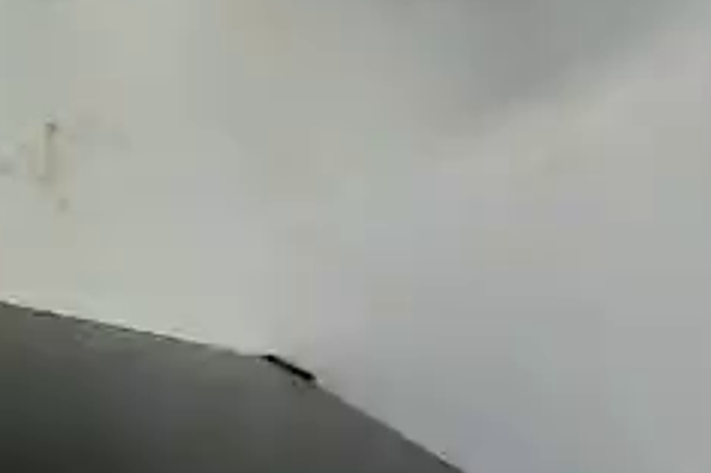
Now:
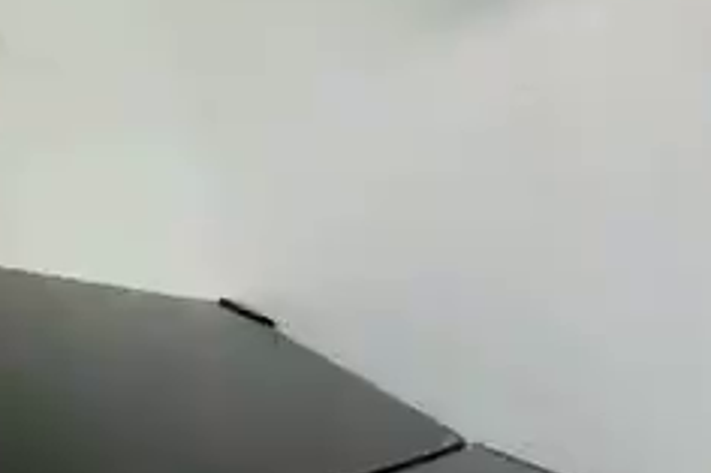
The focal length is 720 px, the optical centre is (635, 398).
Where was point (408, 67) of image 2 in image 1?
[447, 151]
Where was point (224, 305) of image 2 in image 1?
[270, 360]
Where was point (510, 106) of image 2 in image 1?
[537, 187]
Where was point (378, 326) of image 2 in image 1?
[408, 382]
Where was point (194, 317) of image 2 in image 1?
[242, 369]
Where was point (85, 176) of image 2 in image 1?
[148, 240]
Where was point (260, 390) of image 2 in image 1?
[308, 433]
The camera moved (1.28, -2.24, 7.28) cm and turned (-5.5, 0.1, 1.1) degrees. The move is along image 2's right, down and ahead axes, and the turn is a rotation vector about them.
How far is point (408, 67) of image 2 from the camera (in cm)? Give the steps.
Match in image 1: (447, 151)
Lens distortion: small
Without the rotation = (447, 151) rotated by (5.5, -0.1, -1.1) degrees = (433, 75)
Parallax in x = 433 - 408 = 25 px
Pixels from centre = 433 - 635 = -202 px
Depth = (focal length × move right - pixels from centre × move ahead) / parallax = (720 × 1.28 - (-202) × 7.28) / 25 = (921.6 - (-1470.56)) / 25 = 2392.16 / 25 = 95.7 cm
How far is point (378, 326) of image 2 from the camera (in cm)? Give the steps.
Match in image 1: (408, 382)
Lens distortion: small
Without the rotation = (408, 382) rotated by (5.5, -0.1, -1.1) degrees = (404, 317)
Parallax in x = 404 - 378 = 26 px
Pixels from centre = 404 - 635 = -231 px
Depth = (focal length × move right - pixels from centre × move ahead) / parallax = (720 × 1.28 - (-231) × 7.28) / 26 = (921.6 - (-1681.68)) / 26 = 2603.28 / 26 = 100.1 cm
